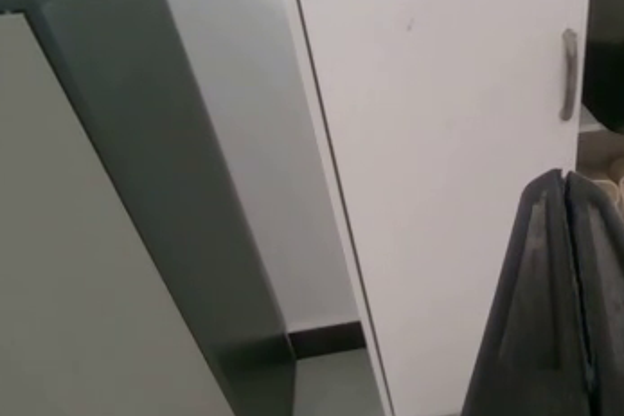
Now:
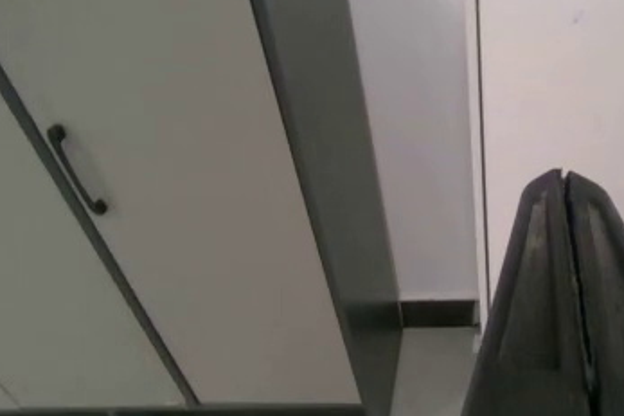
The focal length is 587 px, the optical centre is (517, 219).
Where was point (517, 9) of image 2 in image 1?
[346, 21]
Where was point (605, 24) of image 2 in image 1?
[440, 27]
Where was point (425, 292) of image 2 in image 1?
[313, 320]
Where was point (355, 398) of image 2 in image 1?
out of view
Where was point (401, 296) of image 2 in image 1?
[288, 327]
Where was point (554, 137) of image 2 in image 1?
[408, 146]
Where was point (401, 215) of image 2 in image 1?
[273, 243]
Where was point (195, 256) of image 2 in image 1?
[22, 325]
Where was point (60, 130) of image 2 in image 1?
out of view
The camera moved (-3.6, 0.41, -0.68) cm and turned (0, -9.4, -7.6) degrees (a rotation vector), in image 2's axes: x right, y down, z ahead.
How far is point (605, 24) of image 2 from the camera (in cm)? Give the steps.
In image 1: (440, 27)
Lens distortion: small
Without the rotation = (440, 27) rotated by (0, 9.4, 7.6) degrees = (562, 26)
Parallax in x = 562 − 605 = -43 px
Pixels from centre = 562 − 517 = 45 px
Depth = (focal length × move right − pixels from centre × move ahead) / parallax = (587 × (-3.6) − 45 × (-0.68)) / (-43) = (-2113.2 − (-30.6)) / (-43) = -2082.6 / (-43) = 48.4 cm
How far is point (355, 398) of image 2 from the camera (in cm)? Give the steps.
In image 1: out of view, so can't triangulate
Depth ≈ 81.0 cm
